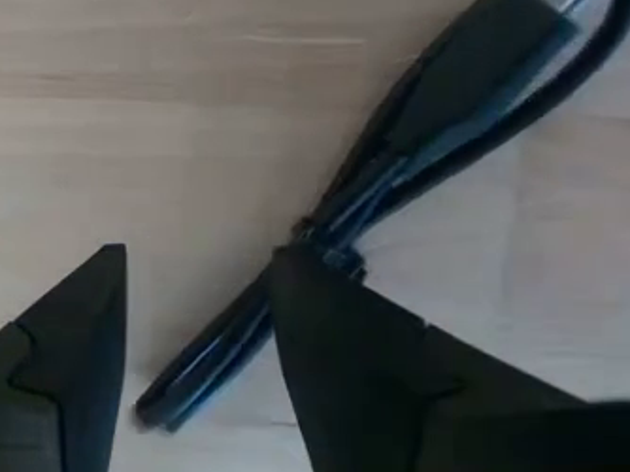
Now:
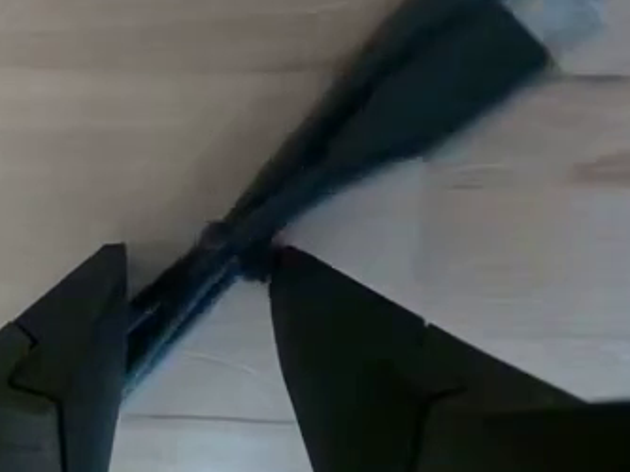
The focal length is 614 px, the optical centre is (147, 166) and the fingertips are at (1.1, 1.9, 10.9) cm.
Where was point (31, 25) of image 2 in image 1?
[164, 64]
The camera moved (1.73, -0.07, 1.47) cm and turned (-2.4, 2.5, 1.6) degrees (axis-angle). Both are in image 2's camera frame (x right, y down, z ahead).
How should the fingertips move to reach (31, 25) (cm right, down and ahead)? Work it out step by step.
Match in image 1: (164, 64)
Lens distortion: small
Without the rotation = (164, 64) rotated by (2.4, -2.5, -1.6) degrees = (134, 37)
Shift in x = 134 - 31 = 103 px
Pixels from centre = 134 - 147 = -13 px
Depth = (focal length × move right - pixels from centre × move ahead) / shift = (614 × 1.73 - (-13) × 1.47) / 103 = (1062.22 - (-19.11)) / 103 = 1081.33 / 103 = 10.5 cm
Right of the camera = (x - centre x) × depth / focal length = (31 - 147) × 10.5 / 614 = -2.0 cm
Down from the camera = (y - centre y) × depth / focal length = (25 - 166) × 10.5 / 614 = -2.4 cm
Offset = (right, down, depth) - fingertips = (-2.0, -2.4, 10.5) - (1.1, 1.9, 10.9) = (-3.1, -4.3, -0.4) cm
Between the fingers? no
